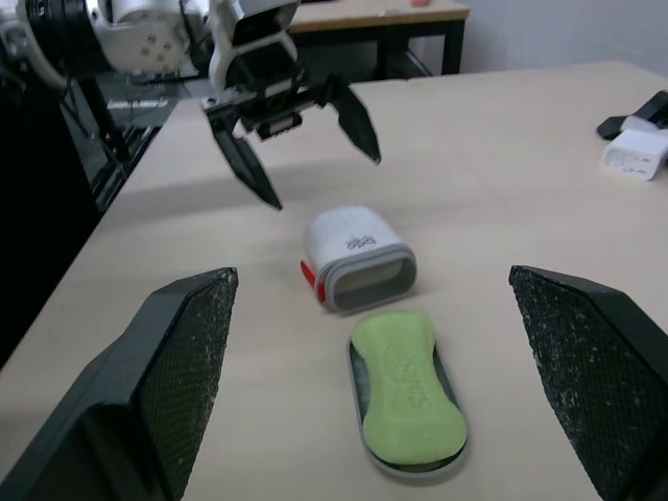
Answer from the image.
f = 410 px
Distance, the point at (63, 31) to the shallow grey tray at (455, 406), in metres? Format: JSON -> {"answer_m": 0.382}
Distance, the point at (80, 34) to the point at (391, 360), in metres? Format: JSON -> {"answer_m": 0.330}
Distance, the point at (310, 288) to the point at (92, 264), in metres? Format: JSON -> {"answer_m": 0.231}
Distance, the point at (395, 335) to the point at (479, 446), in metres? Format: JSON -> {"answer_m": 0.075}
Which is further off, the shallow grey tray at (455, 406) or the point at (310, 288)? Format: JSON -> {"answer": "point at (310, 288)"}
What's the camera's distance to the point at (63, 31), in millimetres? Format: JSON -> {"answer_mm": 304}
